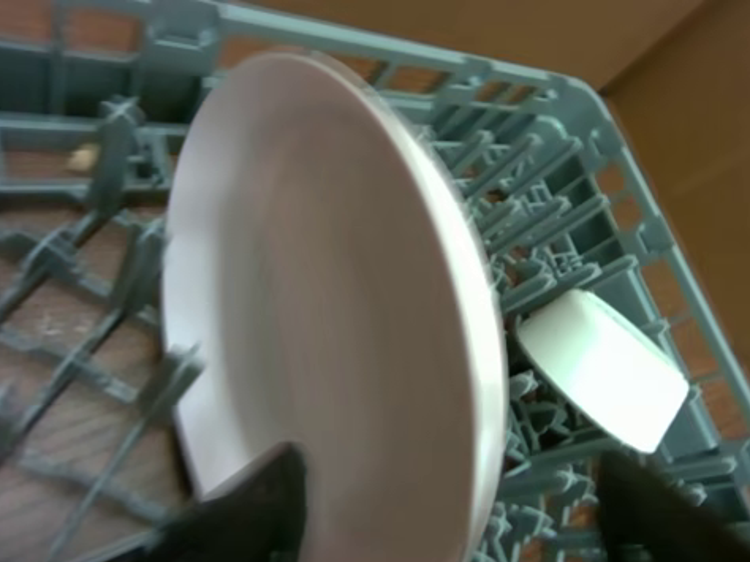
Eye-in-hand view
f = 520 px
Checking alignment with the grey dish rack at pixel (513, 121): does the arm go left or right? right
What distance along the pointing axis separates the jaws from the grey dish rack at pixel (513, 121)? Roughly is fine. 39 cm
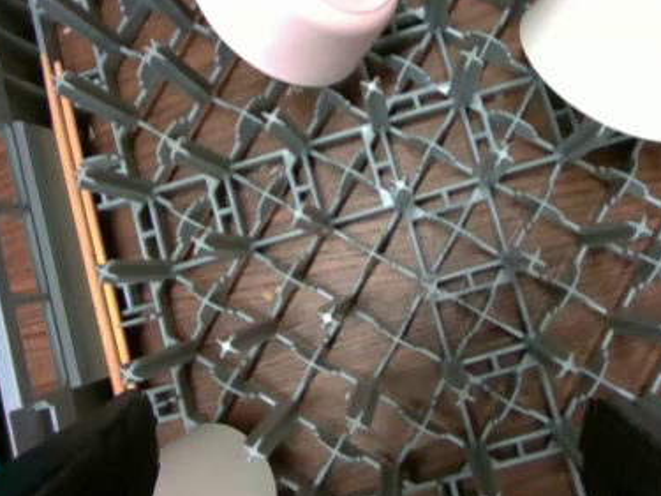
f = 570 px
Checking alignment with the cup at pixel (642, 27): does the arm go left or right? right
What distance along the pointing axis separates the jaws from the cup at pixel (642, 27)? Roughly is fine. 20 cm
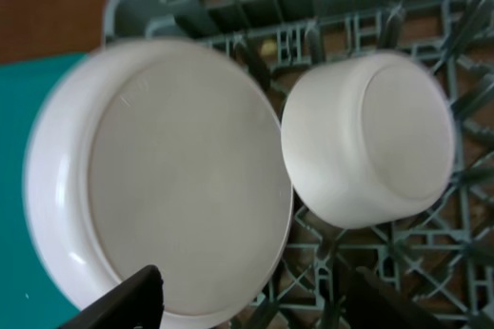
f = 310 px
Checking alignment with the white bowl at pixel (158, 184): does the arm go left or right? left
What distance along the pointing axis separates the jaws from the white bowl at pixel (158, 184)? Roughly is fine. 7 cm
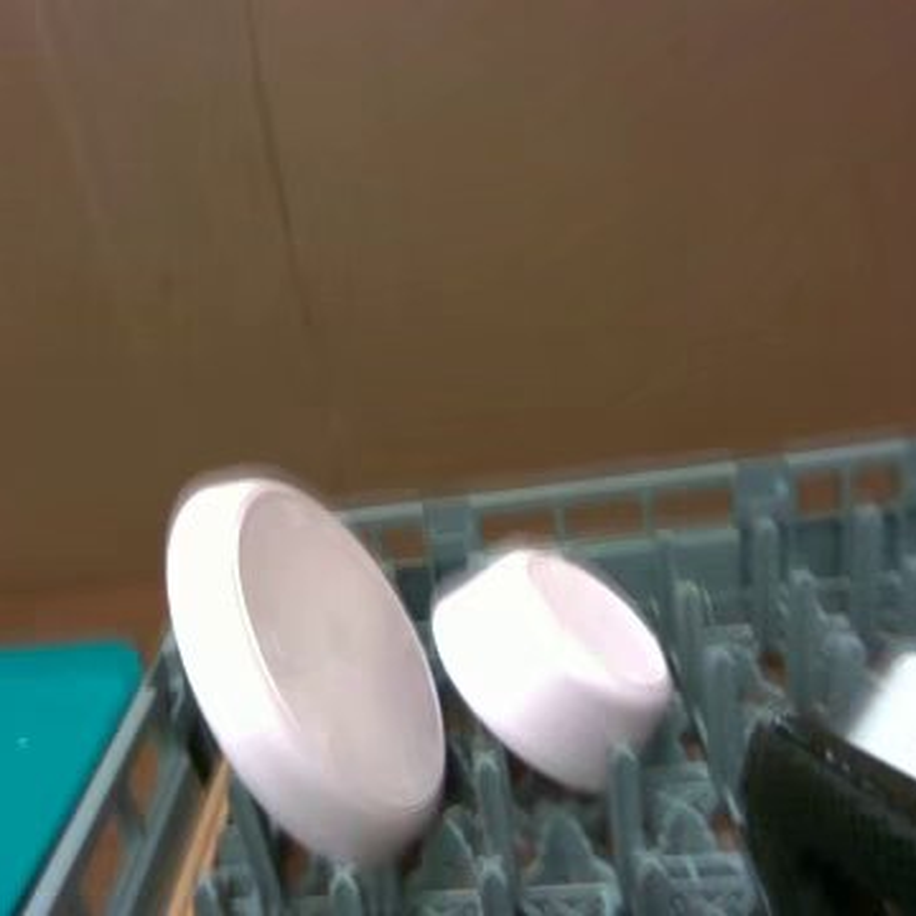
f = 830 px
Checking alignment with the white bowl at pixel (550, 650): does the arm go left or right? right
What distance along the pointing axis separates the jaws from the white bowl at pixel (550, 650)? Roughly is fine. 22 cm
